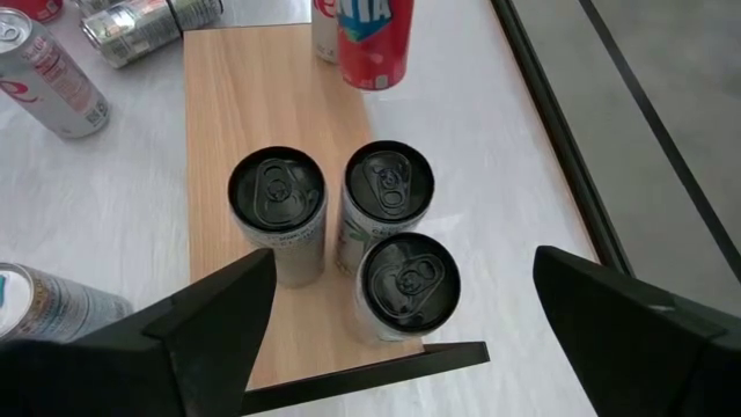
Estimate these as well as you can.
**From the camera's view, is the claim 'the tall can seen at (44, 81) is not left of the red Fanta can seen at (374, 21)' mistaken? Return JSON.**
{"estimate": "yes"}

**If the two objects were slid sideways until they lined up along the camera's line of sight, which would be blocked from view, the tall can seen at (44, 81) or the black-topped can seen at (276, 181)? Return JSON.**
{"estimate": "the tall can"}

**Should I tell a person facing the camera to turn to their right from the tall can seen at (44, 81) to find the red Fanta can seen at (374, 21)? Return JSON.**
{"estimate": "no"}

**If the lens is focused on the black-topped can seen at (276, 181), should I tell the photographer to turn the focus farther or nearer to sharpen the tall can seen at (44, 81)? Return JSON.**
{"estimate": "farther"}

